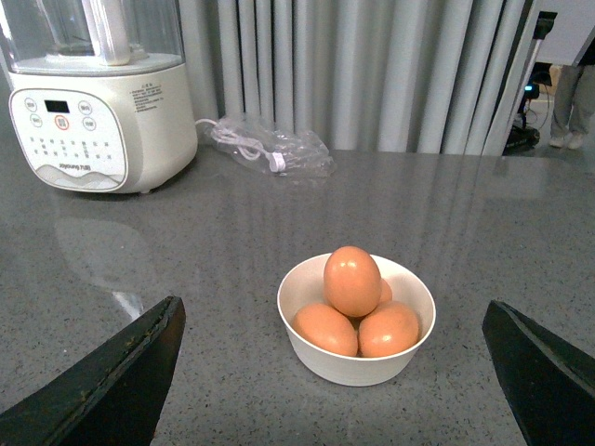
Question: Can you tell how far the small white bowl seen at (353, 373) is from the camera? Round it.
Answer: 25 centimeters.

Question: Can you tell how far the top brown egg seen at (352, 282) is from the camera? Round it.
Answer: 26 centimeters.

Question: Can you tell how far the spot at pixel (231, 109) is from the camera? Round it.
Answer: 70 centimeters.

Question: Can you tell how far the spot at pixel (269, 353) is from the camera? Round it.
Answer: 29 centimeters.

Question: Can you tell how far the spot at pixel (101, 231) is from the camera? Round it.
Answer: 45 centimeters.

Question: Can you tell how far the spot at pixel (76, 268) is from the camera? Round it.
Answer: 39 centimeters.

